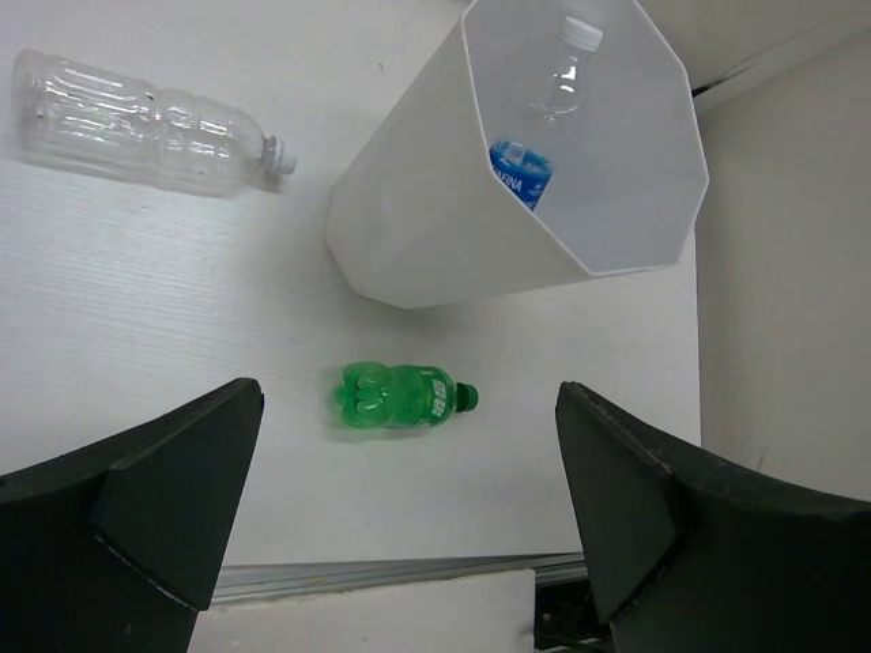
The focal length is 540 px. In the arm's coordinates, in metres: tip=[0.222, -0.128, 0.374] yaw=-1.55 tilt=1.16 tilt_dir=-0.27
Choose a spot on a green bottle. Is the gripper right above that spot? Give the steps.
Green bottle: at (402, 396)
Where the gripper would land: (181, 416)
Error right in the picture: about 0.176 m
Error up in the picture: about 0.021 m
Picture right, in the arm's axes = (cos(yaw), sin(yaw)) = (cos(-1.55), sin(-1.55)) = (0.021, -1.000)
Picture up, in the arm's axes = (-sin(yaw), cos(yaw)) = (1.000, 0.021)
Move = error right * picture right + error up * picture up = 0.176 * (0.021, -1.000) + 0.021 * (1.000, 0.021) = (0.025, -0.176) m
Goal = tip + move = (0.222, -0.128) + (0.025, -0.176) = (0.247, -0.304) m
Length of the move = sqrt(0.025^2 + (-0.176)^2) = 0.178 m
Lined up (within 0.02 m)? 0.178 >= 0.02, so no
